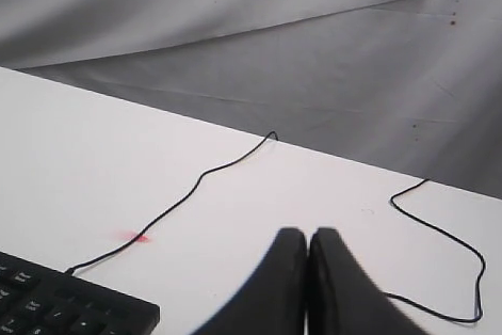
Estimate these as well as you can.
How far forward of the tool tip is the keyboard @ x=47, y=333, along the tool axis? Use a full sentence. The axial distance from the jaws to the keyboard @ x=47, y=333 is 16.7 centimeters.
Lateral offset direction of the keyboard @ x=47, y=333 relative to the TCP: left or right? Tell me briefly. The keyboard @ x=47, y=333 is positioned to the gripper's left.
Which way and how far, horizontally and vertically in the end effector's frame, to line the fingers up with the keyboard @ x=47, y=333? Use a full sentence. Move the gripper 15.6 centimeters to the left and 14.9 centimeters down.
